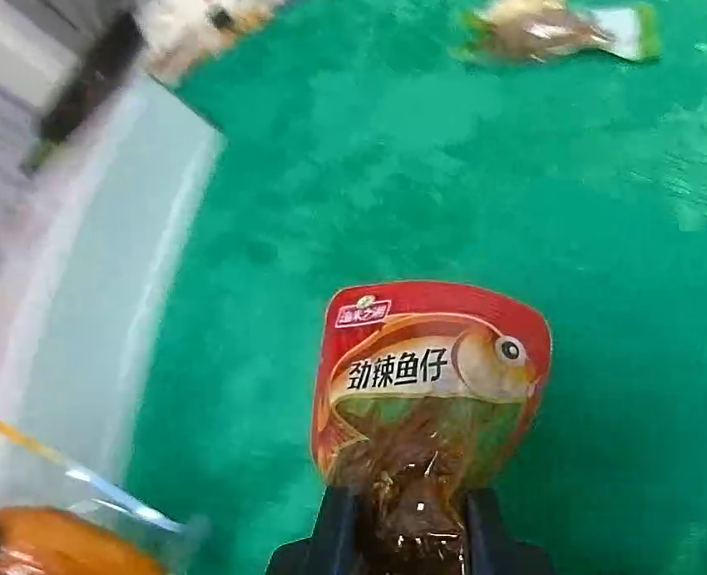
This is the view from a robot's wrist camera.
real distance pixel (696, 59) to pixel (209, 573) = 390 millimetres.
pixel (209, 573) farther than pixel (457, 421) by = 121 millimetres.
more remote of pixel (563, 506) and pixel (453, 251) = Pixel (453, 251).
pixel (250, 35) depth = 640 millimetres.
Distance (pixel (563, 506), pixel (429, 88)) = 273 millimetres.
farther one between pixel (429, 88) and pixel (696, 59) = Pixel (429, 88).
